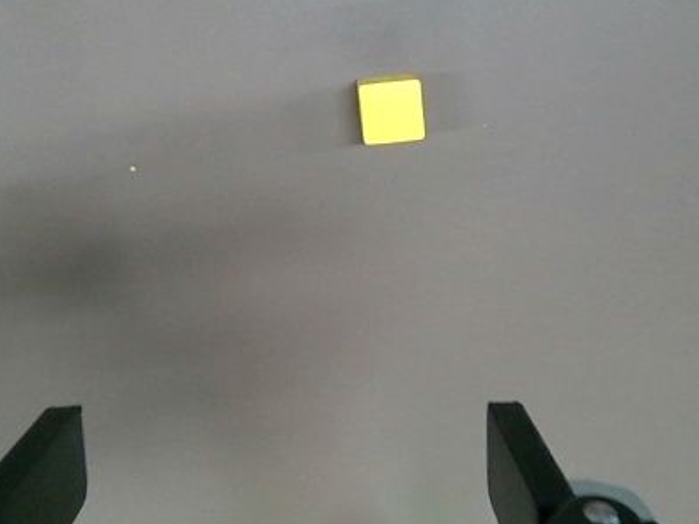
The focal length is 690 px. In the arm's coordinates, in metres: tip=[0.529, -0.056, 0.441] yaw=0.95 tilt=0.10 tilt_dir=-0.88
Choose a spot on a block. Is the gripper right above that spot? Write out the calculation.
Block: pixel (390, 112)
Where the gripper would land: (326, 126)
Gap right in the picture ≈ 0.052 m
Gap up in the picture ≈ 0.018 m
Picture right, in the arm's axes = (cos(yaw), sin(yaw)) = (cos(0.95), sin(0.95)) = (0.582, 0.813)
Picture up, in the arm's axes = (-sin(yaw), cos(yaw)) = (-0.813, 0.582)
Move = gap right × picture right + gap up × picture up = 0.052 × (0.582, 0.813) + 0.018 × (-0.813, 0.582) = (0.016, 0.053) m
New position = tip + move = (0.529, -0.056) + (0.016, 0.053) = (0.545, -0.003) m
Length of the move = √(0.016² + 0.053²) = 0.055 m
Lined up (within 0.02 m)? 0.055 ≥ 0.02, so no
